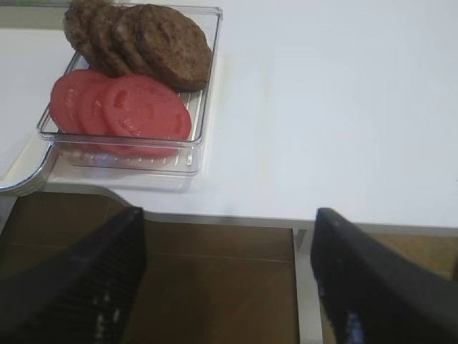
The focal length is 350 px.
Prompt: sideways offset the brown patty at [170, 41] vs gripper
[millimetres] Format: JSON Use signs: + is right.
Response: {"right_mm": -57}

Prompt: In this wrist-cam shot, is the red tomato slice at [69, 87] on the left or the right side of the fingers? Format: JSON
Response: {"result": "left"}

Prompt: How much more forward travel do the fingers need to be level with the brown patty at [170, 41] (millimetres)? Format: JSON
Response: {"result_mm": 259}

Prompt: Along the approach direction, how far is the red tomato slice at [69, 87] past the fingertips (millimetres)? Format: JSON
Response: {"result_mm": 196}

